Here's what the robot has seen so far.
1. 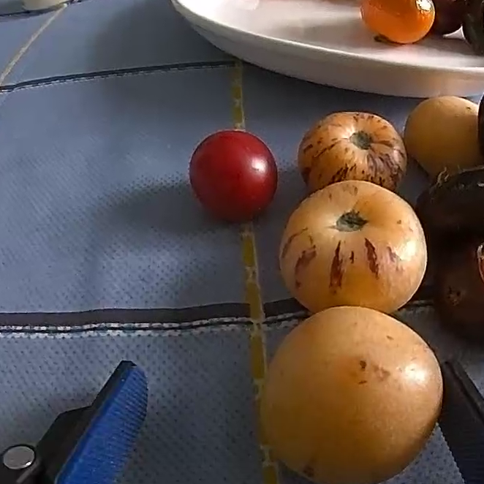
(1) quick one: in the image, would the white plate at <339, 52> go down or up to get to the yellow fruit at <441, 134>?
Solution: down
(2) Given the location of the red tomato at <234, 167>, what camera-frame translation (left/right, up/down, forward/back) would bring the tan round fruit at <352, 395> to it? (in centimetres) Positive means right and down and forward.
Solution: -3.3, -5.9, 5.7
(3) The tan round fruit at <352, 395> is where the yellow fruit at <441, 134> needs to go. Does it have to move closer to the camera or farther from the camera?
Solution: closer
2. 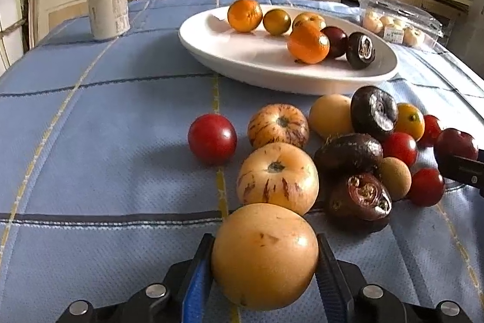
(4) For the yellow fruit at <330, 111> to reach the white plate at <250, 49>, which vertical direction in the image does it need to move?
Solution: up
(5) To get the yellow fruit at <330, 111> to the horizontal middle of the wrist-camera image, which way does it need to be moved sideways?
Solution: left
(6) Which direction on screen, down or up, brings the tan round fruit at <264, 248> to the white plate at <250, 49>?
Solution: up
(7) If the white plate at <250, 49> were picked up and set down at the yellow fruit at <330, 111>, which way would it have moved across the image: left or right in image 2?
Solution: right
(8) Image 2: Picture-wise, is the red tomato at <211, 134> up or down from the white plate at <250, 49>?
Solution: down
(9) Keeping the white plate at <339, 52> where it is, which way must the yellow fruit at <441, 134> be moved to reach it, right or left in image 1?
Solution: left
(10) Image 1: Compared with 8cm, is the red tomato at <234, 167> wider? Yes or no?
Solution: No
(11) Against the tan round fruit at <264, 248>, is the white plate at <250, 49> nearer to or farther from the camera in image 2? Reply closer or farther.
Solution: farther
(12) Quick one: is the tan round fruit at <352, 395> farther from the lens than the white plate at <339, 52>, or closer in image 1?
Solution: closer
